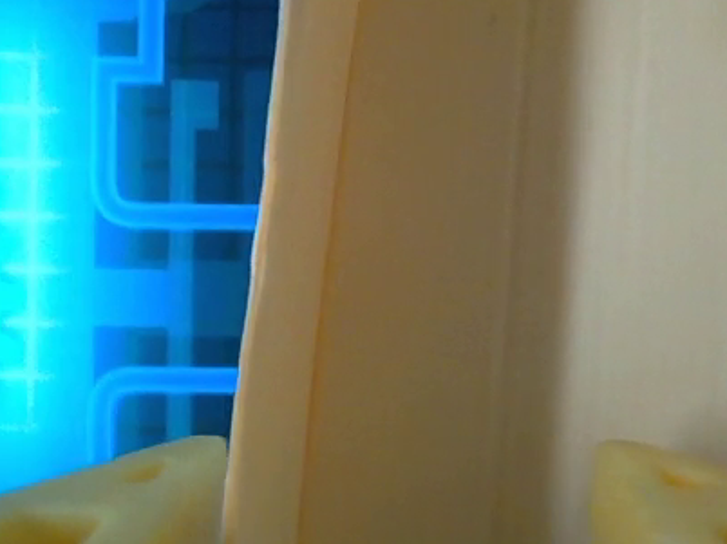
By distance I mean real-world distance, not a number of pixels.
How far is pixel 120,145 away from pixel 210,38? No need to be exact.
About 10 cm.
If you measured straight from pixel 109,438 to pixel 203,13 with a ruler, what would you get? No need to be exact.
About 31 cm.
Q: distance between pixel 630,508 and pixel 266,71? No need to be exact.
About 46 cm.
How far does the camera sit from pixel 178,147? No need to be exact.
About 50 cm.
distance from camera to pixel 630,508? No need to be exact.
About 8 cm.
